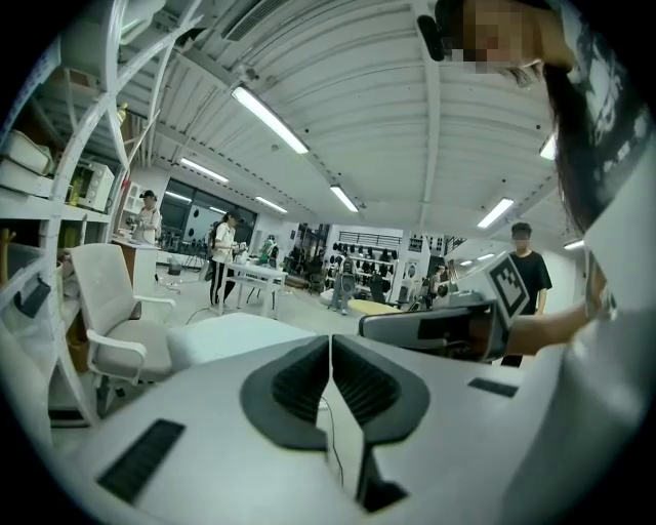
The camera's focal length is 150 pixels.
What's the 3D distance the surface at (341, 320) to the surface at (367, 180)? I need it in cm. 295 centimeters
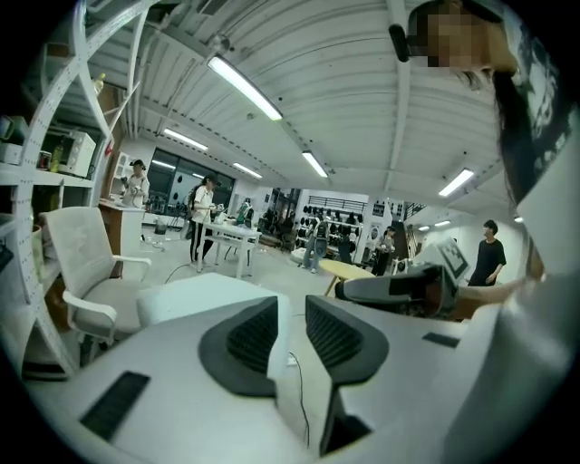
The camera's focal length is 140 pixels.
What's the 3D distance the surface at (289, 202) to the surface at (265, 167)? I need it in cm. 160 centimeters
